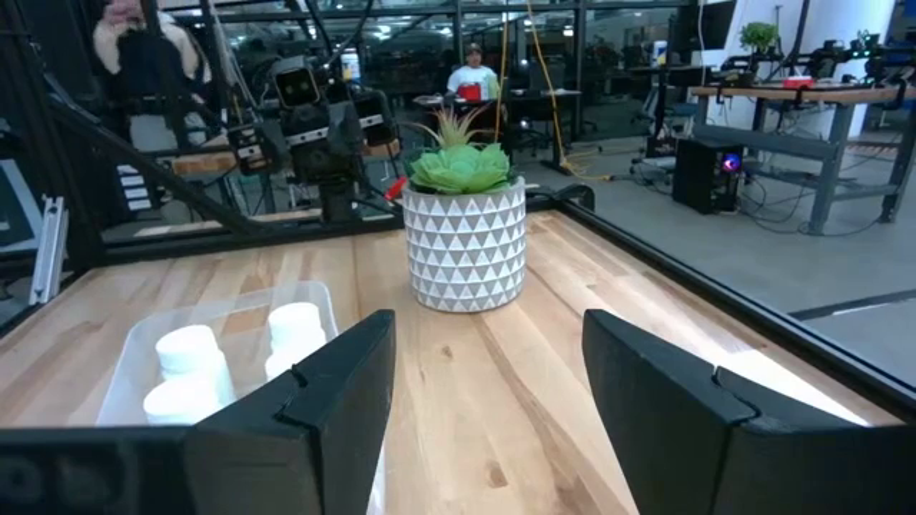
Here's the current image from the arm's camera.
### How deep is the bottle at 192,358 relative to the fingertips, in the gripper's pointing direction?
About 14.5 cm.

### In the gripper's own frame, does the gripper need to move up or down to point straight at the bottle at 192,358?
Down.

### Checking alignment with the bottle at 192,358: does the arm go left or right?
Left.

